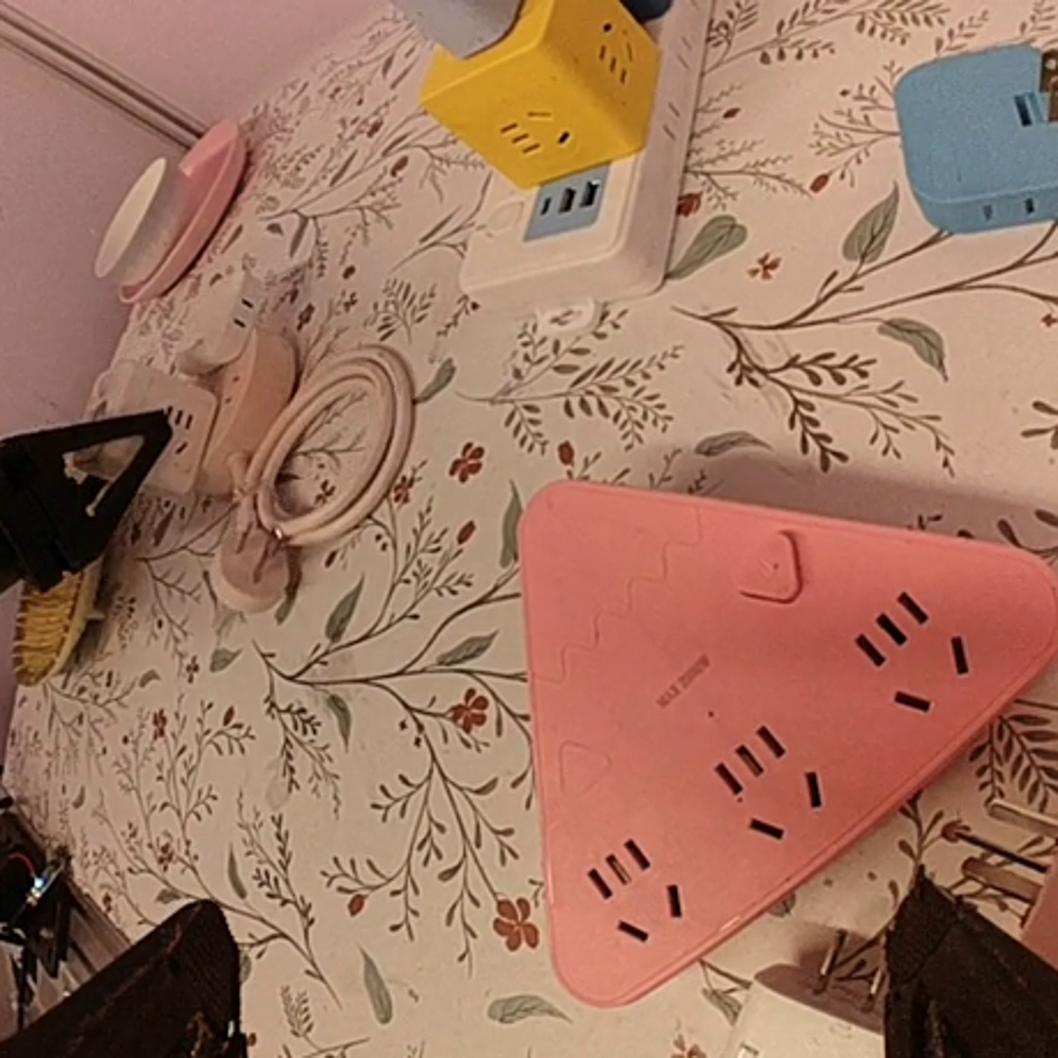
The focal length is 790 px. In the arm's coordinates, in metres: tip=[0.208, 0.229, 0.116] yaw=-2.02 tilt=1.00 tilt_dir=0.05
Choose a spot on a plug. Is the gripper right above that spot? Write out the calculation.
Plug: pixel (990, 121)
Spot straight below the gripper: (792, 900)
Error right in the image ≈ 0.095 m
Error up in the image ≈ 0.198 m
Image right, in the arm's axes = (cos(yaw), sin(yaw)) = (cos(-2.02), sin(-2.02)) = (-0.434, -0.901)
Image up, in the arm's axes = (-sin(yaw), cos(yaw)) = (0.901, -0.434)
Move = error right × image right + error up × image up = 0.095 × (-0.434, -0.901) + 0.198 × (0.901, -0.434) = (0.137, -0.172) m
Target = tip + move = (0.208, 0.229) + (0.137, -0.172) = (0.345, 0.057) m
Distance to move = √(0.137² + (-0.172)²) = 0.220 m
Lined up (within 0.02 m)? 0.220 ≥ 0.02, so no
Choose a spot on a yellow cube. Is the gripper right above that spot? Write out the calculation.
Yellow cube: pixel (554, 102)
Spot straight below the gripper: (792, 900)
Error right in the image ≈ -0.028 m
Error up in the image ≈ 0.236 m
Image right, in the arm's axes = (cos(yaw), sin(yaw)) = (cos(-2.02), sin(-2.02)) = (-0.434, -0.901)
Image up, in the arm's axes = (-sin(yaw), cos(yaw)) = (0.901, -0.434)
Move = error right × image right + error up × image up = -0.028 × (-0.434, -0.901) + 0.236 × (0.901, -0.434) = (0.225, -0.077) m
Target = tip + move = (0.208, 0.229) + (0.225, -0.077) = (0.433, 0.152) m
Distance to move = √(0.225² + (-0.077)²) = 0.238 m
Lined up (within 0.02 m)? 0.238 ≥ 0.02, so no
